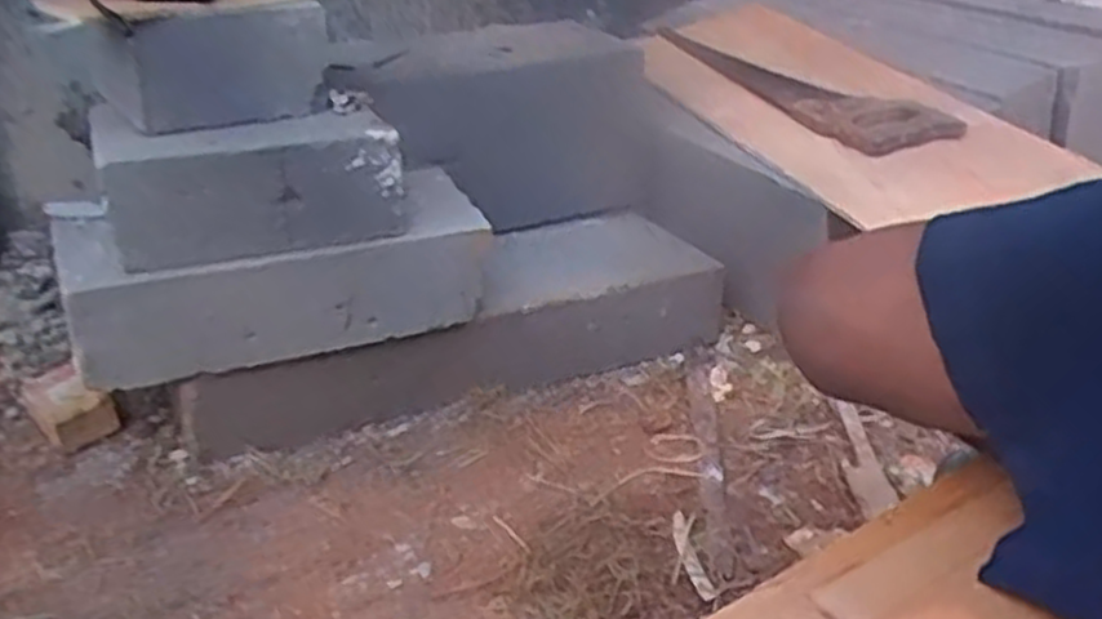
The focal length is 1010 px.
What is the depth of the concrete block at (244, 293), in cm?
94.3
